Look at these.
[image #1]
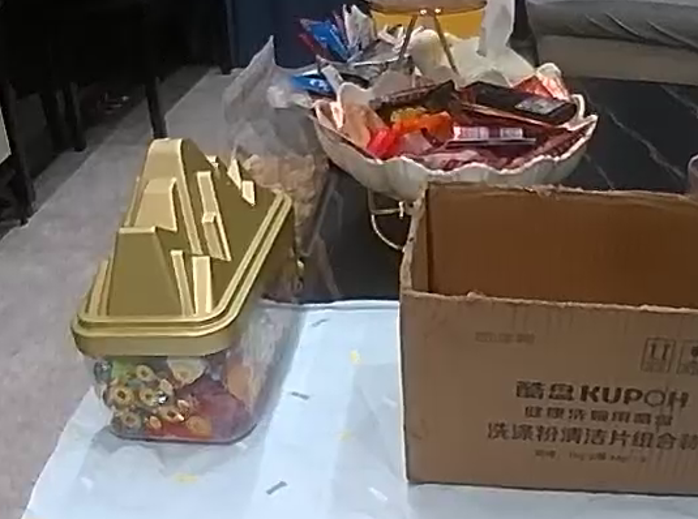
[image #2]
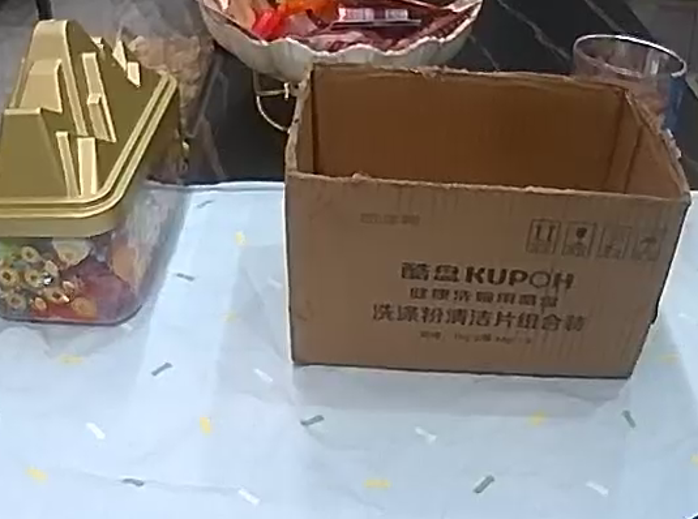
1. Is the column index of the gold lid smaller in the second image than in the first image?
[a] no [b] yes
[b] yes
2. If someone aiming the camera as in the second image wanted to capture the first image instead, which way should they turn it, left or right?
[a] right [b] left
[b] left
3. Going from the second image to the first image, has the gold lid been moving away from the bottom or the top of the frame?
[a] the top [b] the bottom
[a] the top
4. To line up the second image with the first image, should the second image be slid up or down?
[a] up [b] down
[b] down
